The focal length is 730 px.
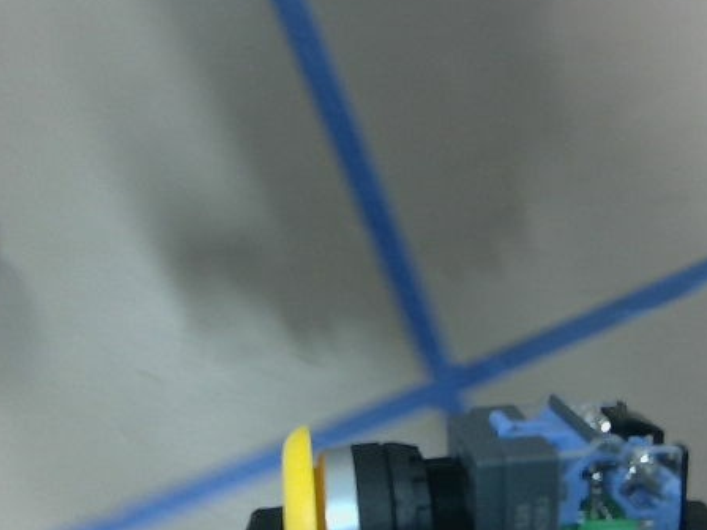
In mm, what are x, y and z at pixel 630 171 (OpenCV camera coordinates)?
(96, -33, 247)

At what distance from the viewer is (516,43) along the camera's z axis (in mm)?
237

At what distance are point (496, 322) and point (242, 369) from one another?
0.088 metres

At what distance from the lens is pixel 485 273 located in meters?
0.250

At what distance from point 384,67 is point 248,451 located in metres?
0.137

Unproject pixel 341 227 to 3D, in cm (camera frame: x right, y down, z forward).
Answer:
(-0.4, -1.2, 24.4)

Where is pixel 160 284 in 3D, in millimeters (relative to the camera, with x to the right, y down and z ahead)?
(-62, 6, 242)

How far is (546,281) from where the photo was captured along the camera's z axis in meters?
0.252

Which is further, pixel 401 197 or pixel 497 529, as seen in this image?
pixel 401 197

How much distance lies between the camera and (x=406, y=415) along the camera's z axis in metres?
0.256

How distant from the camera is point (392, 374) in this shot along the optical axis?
25.3 cm

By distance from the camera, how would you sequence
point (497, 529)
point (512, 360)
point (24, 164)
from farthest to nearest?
point (512, 360) > point (24, 164) > point (497, 529)

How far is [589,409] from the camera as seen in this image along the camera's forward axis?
0.153m

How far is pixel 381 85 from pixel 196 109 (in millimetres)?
58

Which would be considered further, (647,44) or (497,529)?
(647,44)

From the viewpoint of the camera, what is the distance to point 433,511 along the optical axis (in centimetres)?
13.3

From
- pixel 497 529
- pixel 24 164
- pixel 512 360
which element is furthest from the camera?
pixel 512 360

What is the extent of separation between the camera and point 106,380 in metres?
0.246

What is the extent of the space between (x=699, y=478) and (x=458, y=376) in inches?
4.15

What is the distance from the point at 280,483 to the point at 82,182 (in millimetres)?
119

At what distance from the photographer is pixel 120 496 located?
253 millimetres

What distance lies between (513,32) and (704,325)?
0.127 metres
